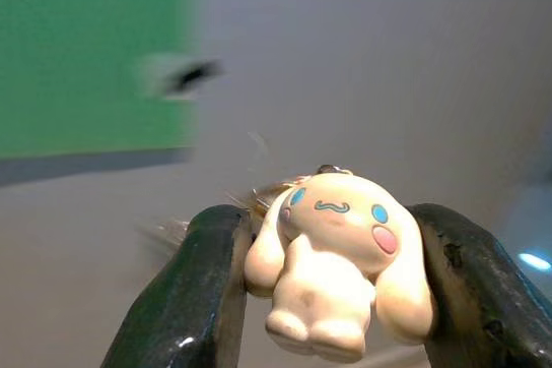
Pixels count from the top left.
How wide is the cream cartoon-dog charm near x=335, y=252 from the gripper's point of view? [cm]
I'd say 3.7 centimetres.

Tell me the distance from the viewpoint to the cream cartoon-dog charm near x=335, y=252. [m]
Somewhere near 0.081 metres.

